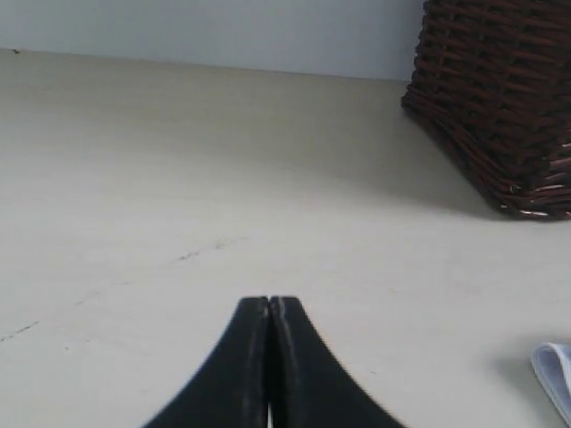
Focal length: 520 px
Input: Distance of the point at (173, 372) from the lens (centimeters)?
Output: Approximately 30.3 cm.
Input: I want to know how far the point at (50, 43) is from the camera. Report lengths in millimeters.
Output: It's about 645 mm away.
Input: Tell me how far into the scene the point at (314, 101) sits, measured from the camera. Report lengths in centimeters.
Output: 61.9 cm from the camera.
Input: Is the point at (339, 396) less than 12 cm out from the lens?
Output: yes
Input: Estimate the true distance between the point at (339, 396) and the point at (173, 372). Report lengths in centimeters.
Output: It comes to 24.6 cm.
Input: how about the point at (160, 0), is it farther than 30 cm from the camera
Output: yes
